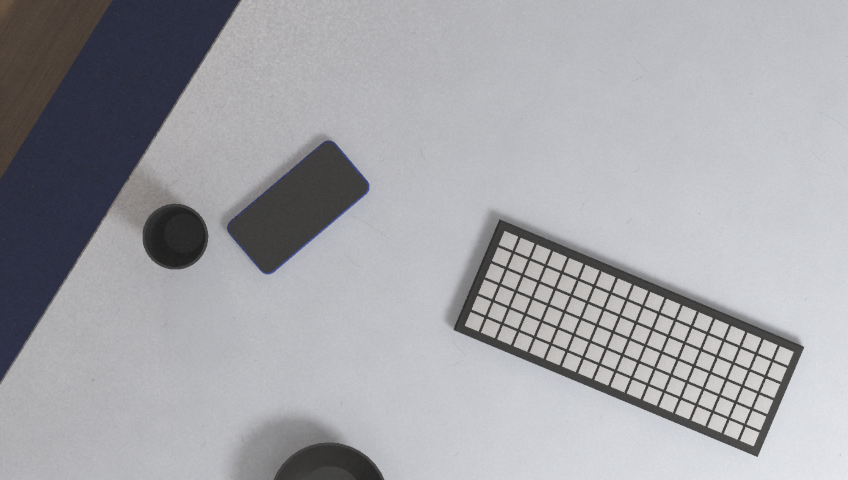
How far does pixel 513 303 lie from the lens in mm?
2786

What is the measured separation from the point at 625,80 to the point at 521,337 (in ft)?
0.98

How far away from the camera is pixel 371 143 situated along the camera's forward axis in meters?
2.80

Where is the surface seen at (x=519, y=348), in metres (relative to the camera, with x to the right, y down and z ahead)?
(0.103, 0.117, 2.788)

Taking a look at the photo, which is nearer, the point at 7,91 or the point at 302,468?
the point at 302,468

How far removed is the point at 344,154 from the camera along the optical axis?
279.0 centimetres

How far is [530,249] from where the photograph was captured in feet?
9.13

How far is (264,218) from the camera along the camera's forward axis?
9.159ft

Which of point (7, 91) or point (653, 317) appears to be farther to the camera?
point (7, 91)

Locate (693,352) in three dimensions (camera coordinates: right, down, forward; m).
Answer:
(0.291, 0.122, 2.788)

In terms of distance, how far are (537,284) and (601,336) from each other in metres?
0.09

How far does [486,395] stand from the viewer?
280.7 cm

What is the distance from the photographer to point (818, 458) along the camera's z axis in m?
2.81

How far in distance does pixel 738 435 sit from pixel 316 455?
0.46 metres

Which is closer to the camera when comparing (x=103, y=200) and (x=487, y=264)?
(x=487, y=264)

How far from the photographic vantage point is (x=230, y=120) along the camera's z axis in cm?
279.6

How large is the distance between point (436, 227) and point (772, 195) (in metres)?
0.37
